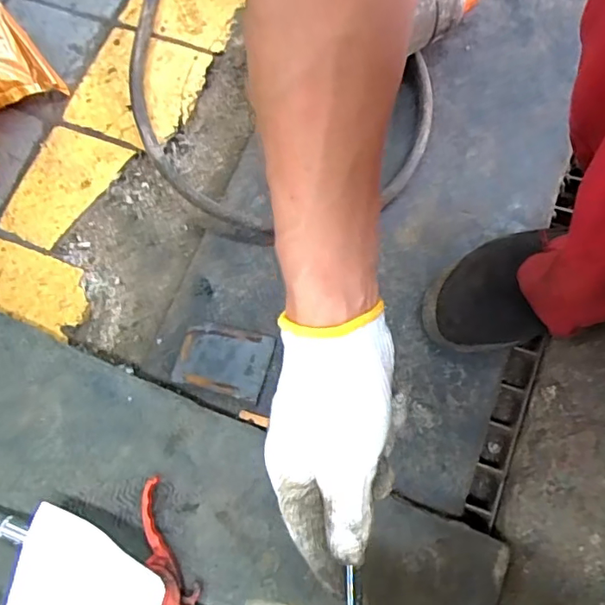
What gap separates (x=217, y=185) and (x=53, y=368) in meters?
0.281

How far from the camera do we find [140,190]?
2.073 feet

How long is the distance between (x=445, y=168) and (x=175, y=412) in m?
0.399

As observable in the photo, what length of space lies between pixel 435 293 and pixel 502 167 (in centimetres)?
19.0

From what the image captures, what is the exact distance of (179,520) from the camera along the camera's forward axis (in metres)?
0.483

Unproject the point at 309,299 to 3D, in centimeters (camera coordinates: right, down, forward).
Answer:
(0.4, -0.1, 26.4)

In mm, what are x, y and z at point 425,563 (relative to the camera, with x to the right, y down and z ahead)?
(110, 234, 441)

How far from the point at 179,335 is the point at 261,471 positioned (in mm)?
175

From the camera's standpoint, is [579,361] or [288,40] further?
[579,361]

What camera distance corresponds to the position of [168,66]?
2.131 ft

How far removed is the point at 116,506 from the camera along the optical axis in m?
0.489

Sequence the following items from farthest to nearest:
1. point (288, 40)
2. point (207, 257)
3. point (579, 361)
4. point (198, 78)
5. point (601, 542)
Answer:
point (198, 78), point (207, 257), point (579, 361), point (601, 542), point (288, 40)

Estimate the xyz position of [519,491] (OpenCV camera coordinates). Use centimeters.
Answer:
(20.9, 18.2, 47.1)

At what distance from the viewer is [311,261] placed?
263mm

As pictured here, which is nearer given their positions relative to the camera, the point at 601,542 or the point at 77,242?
the point at 601,542

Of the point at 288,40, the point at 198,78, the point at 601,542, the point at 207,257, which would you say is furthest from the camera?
the point at 198,78

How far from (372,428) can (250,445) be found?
9.75 inches

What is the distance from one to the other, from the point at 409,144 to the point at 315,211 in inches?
14.66

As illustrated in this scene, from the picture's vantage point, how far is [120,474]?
1.642ft

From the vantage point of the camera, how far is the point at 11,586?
0.469 metres

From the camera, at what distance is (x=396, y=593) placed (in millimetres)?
436

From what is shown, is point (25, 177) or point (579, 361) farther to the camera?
point (25, 177)

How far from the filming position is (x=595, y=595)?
43.6 centimetres
